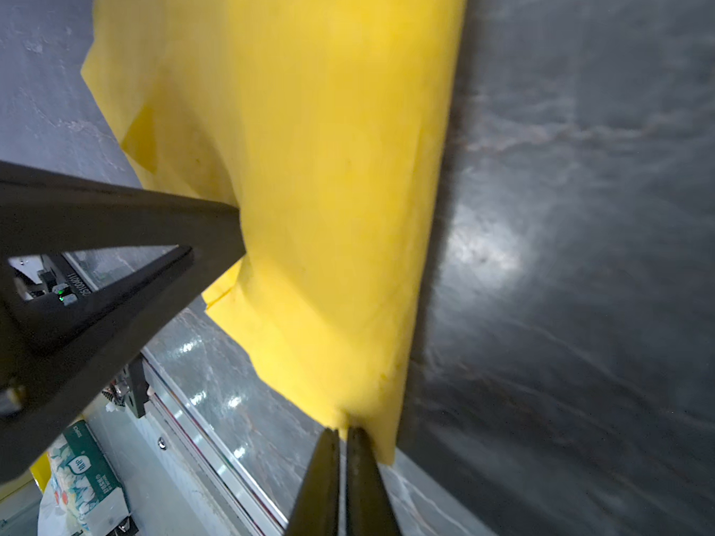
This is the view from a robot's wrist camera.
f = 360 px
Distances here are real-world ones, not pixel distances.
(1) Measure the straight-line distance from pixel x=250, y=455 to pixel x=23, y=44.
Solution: 258 millimetres
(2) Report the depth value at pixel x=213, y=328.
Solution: 155 millimetres
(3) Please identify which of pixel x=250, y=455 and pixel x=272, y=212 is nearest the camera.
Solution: pixel x=272, y=212
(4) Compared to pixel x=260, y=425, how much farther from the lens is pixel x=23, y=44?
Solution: 38 millimetres
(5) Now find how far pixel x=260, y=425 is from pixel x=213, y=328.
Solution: 44 millimetres
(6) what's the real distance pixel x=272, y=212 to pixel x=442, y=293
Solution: 45 millimetres
